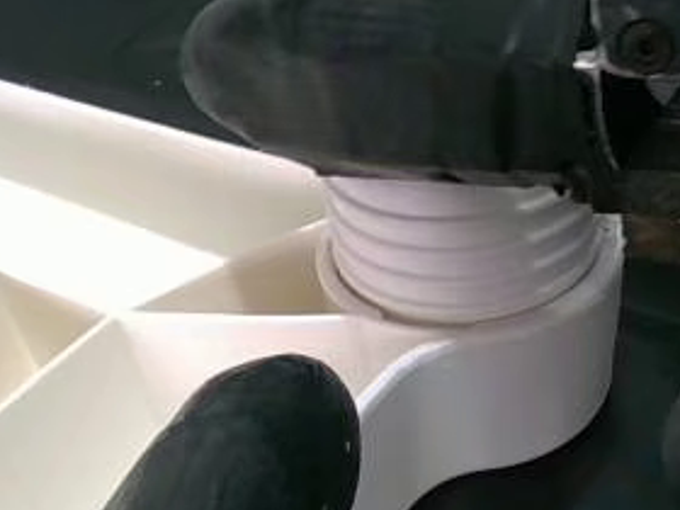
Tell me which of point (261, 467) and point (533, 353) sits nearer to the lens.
Point (261, 467)
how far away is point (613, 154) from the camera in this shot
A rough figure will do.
105 millimeters
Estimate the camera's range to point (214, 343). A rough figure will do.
153 millimeters
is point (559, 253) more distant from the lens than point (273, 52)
Yep
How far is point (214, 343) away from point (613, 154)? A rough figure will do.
72 millimeters
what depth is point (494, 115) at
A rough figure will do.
106 millimeters
